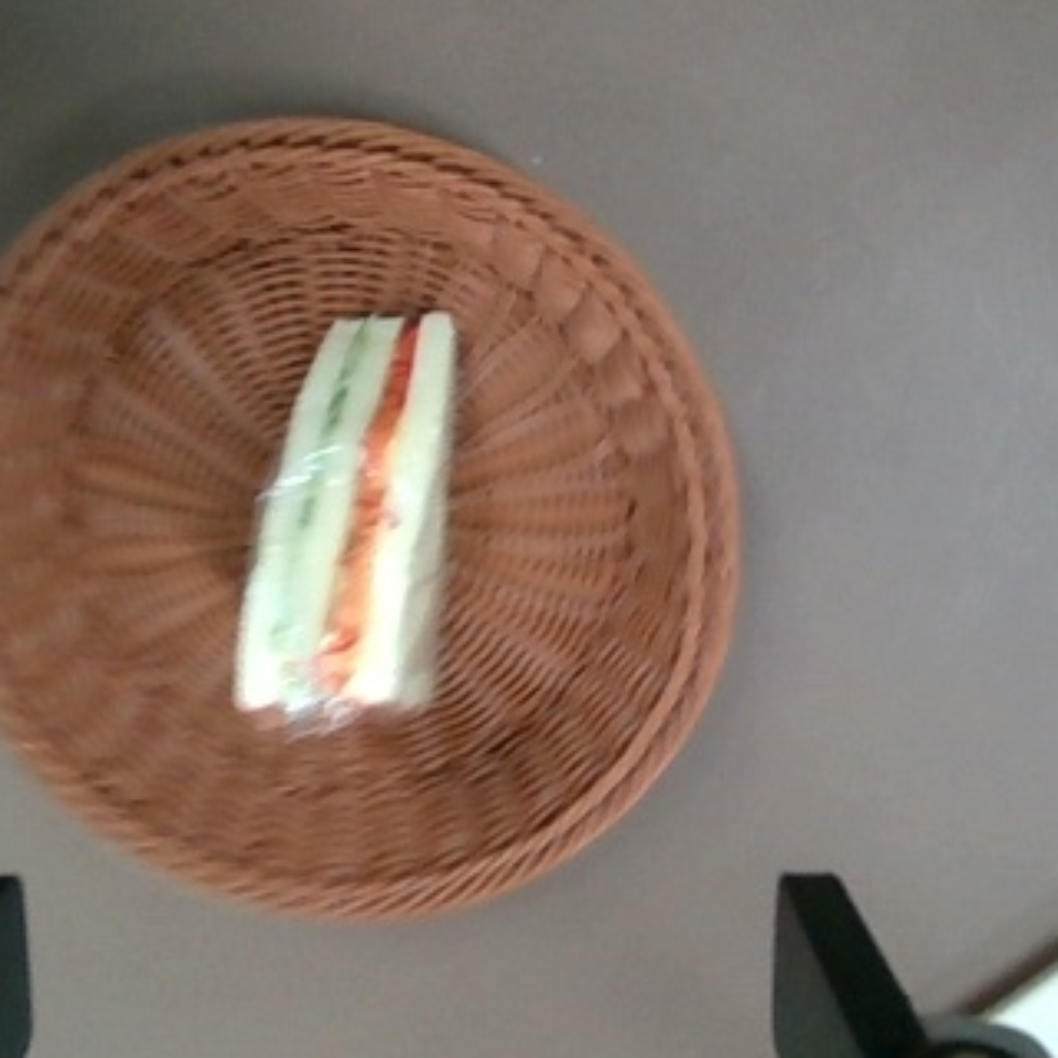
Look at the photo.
(1) Measured side to side, is the sandwich at <355, 514> larger than 10 cm? Answer yes or no.
Solution: No
(2) what is distance between the sandwich at <355, 514> and the round reddish-brown wicker basket at <580, 755>
Solution: 13.7 cm
(3) How far is the round reddish-brown wicker basket at <580, 755> from where the picture was taken?
Solution: 48.0 cm
(4) Looking at this photo, what's the depth of the sandwich at <355, 514>?
Solution: 41.2 cm
